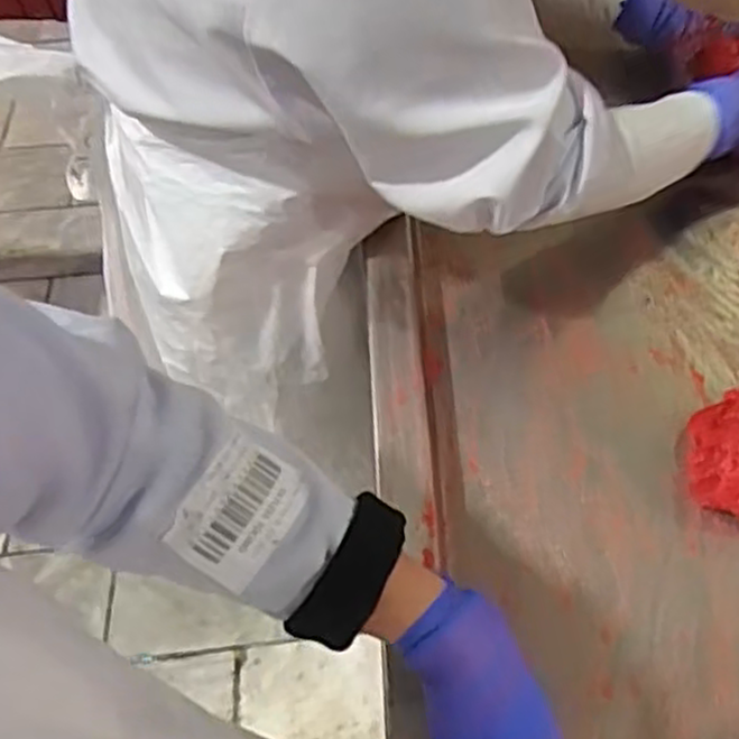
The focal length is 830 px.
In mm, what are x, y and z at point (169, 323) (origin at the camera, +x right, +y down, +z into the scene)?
(-166, -41, 735)

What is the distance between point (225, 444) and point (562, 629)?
27.3 centimetres

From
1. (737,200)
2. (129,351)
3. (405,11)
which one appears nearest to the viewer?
(129,351)

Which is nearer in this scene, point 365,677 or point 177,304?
point 177,304

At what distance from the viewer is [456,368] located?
0.647 m

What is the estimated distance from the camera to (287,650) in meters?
1.350

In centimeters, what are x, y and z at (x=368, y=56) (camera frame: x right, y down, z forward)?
(0.1, -17.9, 46.9)

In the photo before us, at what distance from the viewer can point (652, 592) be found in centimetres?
54.9

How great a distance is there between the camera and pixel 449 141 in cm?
50.2

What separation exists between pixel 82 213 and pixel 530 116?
5.779 feet

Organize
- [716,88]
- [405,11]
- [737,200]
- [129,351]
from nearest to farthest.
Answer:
[129,351] < [405,11] < [716,88] < [737,200]

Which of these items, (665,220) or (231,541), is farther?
(665,220)

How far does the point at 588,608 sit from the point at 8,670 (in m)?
0.416

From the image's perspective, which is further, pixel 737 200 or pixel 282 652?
pixel 282 652

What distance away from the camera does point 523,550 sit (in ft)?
1.873

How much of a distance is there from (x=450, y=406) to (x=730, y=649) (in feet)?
0.851

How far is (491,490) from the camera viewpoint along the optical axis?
1.947ft

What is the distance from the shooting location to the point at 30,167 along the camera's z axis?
6.665 feet

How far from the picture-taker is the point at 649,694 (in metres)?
0.522

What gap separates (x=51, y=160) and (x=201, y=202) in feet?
5.073

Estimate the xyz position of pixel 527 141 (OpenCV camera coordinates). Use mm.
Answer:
(100, -144, 506)

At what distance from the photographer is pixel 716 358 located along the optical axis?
64.2cm

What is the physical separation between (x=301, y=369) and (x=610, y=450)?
0.964 ft
